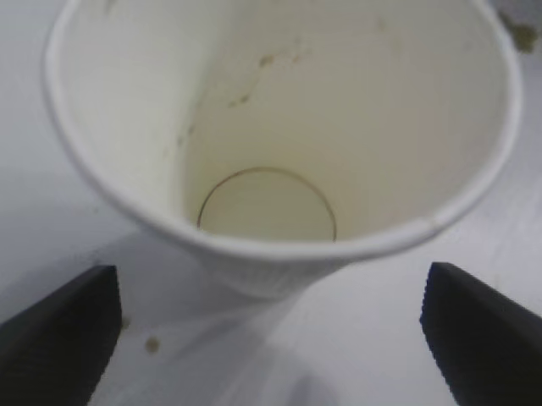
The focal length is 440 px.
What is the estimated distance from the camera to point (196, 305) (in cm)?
19.9

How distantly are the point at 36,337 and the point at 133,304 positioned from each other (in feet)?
0.390

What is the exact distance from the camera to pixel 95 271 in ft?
0.370

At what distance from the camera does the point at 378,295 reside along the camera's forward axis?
0.661 feet

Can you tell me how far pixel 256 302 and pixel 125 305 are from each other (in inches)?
2.30

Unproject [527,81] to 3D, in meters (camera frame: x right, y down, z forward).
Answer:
(0.142, -0.063, 0.250)

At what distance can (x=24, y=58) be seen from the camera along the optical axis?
257mm

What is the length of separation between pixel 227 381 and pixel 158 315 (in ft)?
0.138

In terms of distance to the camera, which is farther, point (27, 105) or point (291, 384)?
point (27, 105)

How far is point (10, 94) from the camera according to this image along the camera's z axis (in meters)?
0.245

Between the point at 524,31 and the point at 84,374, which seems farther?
the point at 524,31

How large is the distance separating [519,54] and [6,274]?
0.295 meters

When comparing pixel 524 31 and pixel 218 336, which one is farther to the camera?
pixel 524 31

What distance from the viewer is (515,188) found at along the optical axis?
0.231 m

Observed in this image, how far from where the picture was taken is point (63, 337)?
92 mm

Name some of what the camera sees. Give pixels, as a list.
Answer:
- wall (272,126)

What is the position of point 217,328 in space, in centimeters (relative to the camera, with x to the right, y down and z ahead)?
(-2.6, 6.1, 19.4)

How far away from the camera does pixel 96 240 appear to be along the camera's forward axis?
21.1cm
